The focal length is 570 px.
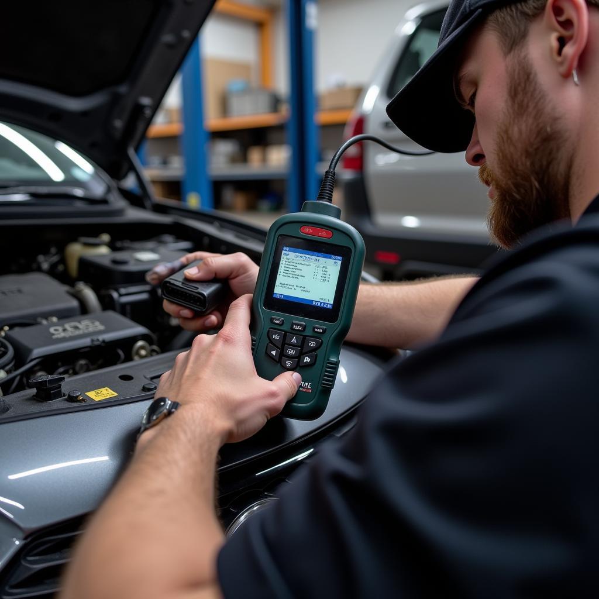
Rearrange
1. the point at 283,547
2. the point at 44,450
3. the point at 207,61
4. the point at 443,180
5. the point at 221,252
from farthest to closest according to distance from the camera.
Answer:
the point at 207,61 > the point at 443,180 > the point at 221,252 > the point at 44,450 > the point at 283,547

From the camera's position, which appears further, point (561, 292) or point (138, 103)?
point (138, 103)

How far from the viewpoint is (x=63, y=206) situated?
1.45 meters

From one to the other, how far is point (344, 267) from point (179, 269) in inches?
13.8

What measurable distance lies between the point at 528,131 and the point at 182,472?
0.45m

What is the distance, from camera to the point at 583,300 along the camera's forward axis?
13.2 inches

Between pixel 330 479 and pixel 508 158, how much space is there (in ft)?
1.25

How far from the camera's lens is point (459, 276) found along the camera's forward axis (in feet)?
3.88

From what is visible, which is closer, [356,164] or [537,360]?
[537,360]

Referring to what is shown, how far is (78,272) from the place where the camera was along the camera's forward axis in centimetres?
128

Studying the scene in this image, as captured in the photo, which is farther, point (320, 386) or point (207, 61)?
point (207, 61)

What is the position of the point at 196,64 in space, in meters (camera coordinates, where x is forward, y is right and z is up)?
(3.86, -0.70, 1.59)

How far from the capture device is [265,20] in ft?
23.9

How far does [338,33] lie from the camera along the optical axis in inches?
259

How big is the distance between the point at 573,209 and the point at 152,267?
0.83 m

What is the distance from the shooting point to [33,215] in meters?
1.36

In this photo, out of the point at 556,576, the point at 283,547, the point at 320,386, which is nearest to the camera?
the point at 556,576

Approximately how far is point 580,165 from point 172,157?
7.40 metres

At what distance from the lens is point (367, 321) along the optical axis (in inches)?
39.6

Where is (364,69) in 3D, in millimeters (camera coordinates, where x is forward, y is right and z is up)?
(6418, 727, 2589)

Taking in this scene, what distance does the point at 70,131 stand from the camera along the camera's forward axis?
161 centimetres

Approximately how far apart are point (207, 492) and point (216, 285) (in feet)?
1.53

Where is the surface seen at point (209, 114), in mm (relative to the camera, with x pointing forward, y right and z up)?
(6277, -988, 2037)
